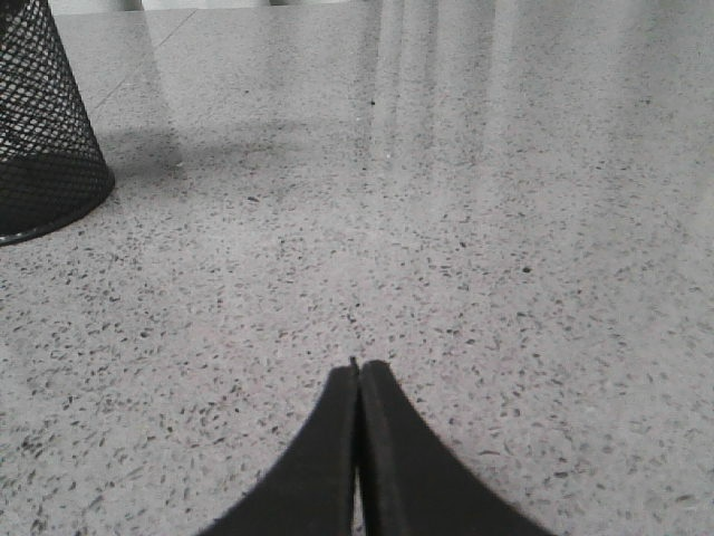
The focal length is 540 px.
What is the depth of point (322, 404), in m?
0.094
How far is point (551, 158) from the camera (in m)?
0.274
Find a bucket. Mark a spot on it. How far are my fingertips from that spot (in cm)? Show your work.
Where the fingertips would meet: pixel (364, 404), depth ≈ 11.7 cm
Bucket: pixel (42, 135), depth ≈ 24.0 cm
Ahead = object depth - fingertip depth = 24.0 - 11.7 = 12.3 cm
Right of the fingertips ≈ -13.9 cm
Down from the fingertips ≈ -8.4 cm
Distance = √(ahead² + right² + down²) = √(12.3² + (-13.9)² + (-8.4)²) = 20.4 cm
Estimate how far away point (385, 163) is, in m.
0.279
